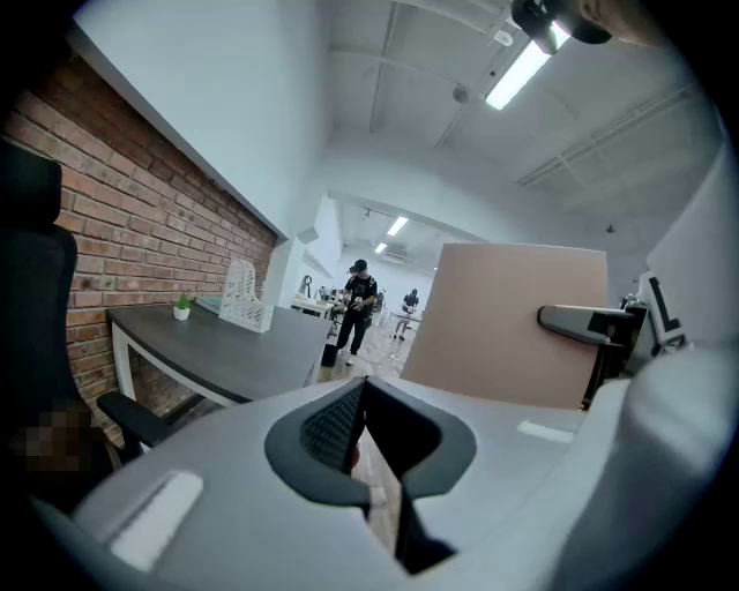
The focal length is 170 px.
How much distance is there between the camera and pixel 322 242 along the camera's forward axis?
3120 mm

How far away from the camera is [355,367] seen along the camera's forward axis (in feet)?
7.840

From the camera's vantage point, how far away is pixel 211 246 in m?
0.826

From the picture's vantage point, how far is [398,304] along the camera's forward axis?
5.085 m

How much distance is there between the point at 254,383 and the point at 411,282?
502.3cm

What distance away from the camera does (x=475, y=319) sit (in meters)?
0.210

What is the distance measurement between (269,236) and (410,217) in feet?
5.384

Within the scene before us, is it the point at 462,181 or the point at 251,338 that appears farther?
the point at 462,181

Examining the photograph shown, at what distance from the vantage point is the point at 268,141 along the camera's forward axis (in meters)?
0.808

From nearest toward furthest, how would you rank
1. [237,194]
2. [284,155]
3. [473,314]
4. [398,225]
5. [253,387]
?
[473,314], [253,387], [237,194], [284,155], [398,225]

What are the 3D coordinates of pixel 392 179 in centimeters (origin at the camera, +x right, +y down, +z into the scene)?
(32.1, -136.4, 187.1)

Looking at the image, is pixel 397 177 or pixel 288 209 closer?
pixel 288 209

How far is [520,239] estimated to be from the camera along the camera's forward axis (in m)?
2.059

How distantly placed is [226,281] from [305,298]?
191.0 cm

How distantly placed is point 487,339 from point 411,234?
4904 millimetres

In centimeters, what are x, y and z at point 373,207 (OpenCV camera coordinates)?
(10.1, -106.0, 203.2)

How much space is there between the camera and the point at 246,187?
2.671 ft
